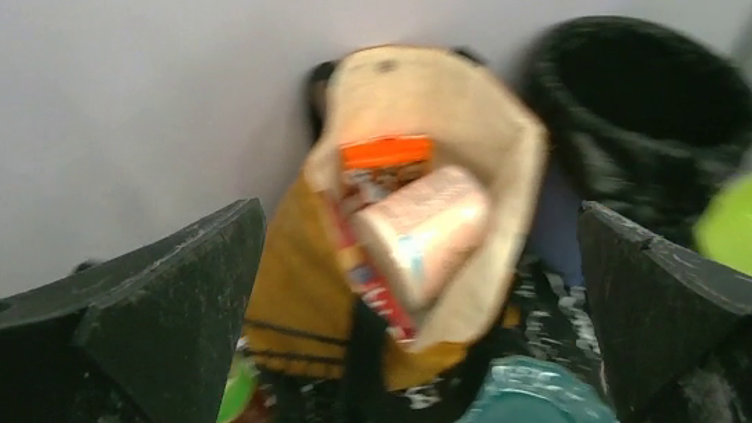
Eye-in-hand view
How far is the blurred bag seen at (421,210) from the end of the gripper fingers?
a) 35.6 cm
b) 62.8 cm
a) 35.6 cm
